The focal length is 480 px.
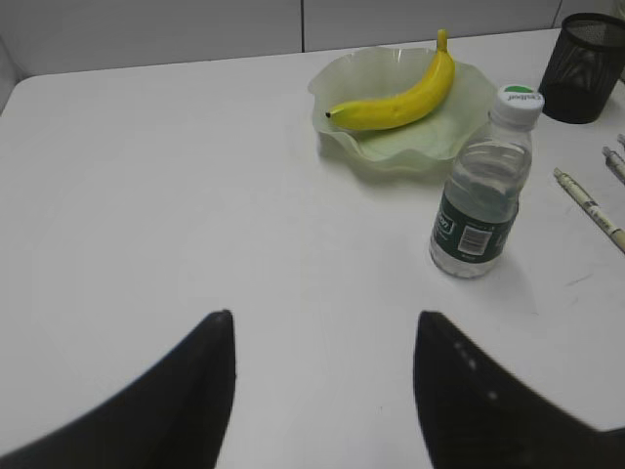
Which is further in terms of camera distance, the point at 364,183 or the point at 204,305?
the point at 364,183

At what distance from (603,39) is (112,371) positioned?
0.63 meters

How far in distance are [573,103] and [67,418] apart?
1.954 ft

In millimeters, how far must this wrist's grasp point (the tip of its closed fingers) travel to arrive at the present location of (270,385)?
258

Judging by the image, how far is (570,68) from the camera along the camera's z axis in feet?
1.79

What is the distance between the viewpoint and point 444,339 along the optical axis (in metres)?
0.10

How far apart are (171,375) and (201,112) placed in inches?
21.74

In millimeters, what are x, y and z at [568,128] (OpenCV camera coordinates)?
(305, -105, 577)

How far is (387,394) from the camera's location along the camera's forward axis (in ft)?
1.16

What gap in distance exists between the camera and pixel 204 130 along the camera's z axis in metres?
0.58

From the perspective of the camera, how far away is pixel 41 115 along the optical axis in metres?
0.60

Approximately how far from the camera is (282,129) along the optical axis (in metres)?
0.58

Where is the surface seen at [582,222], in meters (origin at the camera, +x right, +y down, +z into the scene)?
(0.263, 0.005, 0.472)

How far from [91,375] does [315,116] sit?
1.066 ft

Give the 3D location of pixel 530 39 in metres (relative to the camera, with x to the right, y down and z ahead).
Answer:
(0.331, -0.269, 0.735)

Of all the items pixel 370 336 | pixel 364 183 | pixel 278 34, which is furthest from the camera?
pixel 278 34

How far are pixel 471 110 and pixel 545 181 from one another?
114mm

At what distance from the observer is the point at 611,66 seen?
52.9cm

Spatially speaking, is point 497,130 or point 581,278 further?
point 581,278

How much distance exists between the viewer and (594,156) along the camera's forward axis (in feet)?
1.77

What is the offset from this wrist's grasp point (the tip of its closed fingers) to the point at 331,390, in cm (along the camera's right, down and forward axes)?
(1.2, 9.6, 23.5)

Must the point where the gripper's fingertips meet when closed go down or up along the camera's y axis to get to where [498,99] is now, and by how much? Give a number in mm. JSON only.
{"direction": "up", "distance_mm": 110}

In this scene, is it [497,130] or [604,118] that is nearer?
[497,130]

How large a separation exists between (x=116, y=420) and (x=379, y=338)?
1.082 feet

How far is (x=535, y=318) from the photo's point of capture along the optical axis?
398mm

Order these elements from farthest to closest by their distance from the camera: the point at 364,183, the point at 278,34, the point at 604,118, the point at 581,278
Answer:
the point at 278,34
the point at 604,118
the point at 364,183
the point at 581,278

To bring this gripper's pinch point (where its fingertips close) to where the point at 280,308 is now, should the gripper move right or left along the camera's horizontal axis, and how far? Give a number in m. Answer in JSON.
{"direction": "left", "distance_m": 0.029}
